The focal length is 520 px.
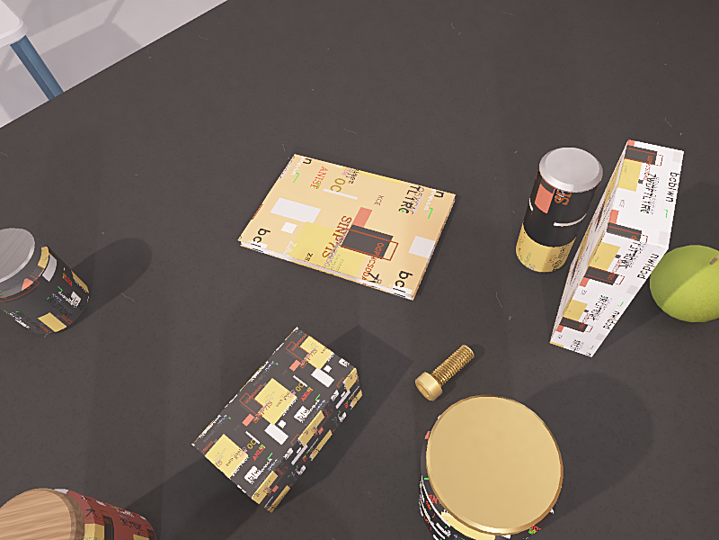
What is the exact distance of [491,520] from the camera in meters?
0.29

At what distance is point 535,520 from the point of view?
0.964 ft

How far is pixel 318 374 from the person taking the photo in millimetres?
434

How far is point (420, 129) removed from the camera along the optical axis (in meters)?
0.69

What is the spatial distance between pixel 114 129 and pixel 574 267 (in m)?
0.64

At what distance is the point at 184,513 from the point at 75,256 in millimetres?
338

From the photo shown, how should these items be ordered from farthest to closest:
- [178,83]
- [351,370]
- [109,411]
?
1. [178,83]
2. [109,411]
3. [351,370]

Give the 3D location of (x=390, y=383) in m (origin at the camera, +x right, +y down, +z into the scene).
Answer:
(0.030, 0.109, 0.495)

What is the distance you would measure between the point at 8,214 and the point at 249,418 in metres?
0.48

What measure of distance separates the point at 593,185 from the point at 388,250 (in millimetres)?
217

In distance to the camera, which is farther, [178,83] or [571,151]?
[178,83]

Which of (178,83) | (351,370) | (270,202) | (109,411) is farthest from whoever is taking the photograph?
(178,83)

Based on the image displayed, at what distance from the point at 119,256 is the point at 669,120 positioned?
0.70 meters

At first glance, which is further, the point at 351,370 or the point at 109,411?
the point at 109,411

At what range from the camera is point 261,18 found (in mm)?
866

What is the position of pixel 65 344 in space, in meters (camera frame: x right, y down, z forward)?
(-0.314, 0.079, 0.550)

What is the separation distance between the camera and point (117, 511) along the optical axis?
39.3cm

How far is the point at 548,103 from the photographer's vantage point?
69.1cm

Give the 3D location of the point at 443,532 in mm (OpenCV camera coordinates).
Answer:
(58, 180, 355)

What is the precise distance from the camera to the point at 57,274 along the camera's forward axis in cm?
52.3

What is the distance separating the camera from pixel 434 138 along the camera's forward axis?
67.3 cm

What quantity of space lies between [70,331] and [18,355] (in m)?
0.06

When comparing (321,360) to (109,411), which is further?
(109,411)
